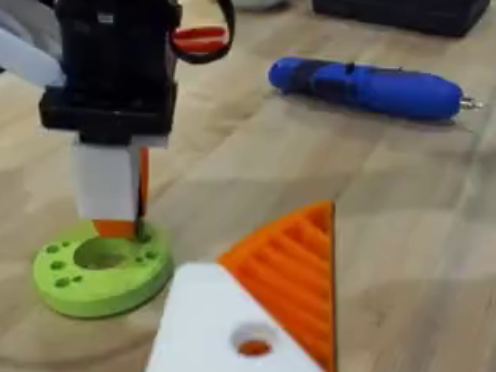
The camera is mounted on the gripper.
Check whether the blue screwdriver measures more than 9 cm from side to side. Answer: no
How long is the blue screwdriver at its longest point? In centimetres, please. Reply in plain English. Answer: Approximately 23.0 cm.
